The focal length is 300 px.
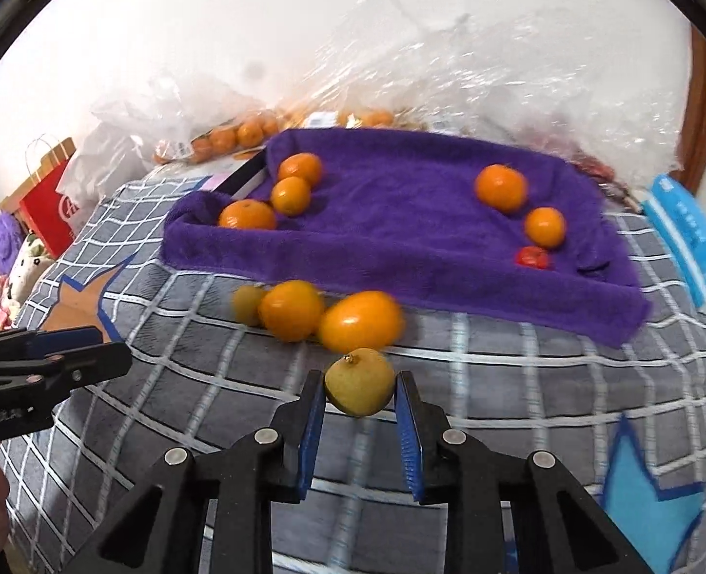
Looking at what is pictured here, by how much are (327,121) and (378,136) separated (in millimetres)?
95

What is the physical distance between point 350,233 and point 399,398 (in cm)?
14.2

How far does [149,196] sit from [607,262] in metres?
0.488

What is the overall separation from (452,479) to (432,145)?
306 mm

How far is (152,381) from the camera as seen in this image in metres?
0.142

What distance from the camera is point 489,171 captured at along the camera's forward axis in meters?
0.215

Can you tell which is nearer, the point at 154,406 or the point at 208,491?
the point at 208,491

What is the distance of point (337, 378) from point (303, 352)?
2.20 inches

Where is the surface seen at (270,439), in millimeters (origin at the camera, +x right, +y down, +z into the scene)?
(-23, 41, 72)

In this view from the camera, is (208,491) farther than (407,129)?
No

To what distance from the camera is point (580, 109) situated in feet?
0.906

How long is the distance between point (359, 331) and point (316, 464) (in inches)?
2.55

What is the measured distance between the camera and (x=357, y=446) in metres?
0.120

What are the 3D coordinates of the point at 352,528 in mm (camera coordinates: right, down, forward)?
(-1, 95, 91)

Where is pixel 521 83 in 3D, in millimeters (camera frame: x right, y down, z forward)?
(177, -220, 228)

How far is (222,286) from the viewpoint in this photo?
19.4cm

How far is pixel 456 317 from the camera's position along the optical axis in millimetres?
162

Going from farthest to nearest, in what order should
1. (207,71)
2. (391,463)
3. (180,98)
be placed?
(207,71), (180,98), (391,463)

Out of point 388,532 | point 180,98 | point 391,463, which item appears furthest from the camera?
point 180,98

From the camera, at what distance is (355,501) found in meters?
0.101

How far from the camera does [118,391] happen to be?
134 millimetres

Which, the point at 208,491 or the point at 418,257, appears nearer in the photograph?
the point at 208,491

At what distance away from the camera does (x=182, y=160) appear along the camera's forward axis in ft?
1.338
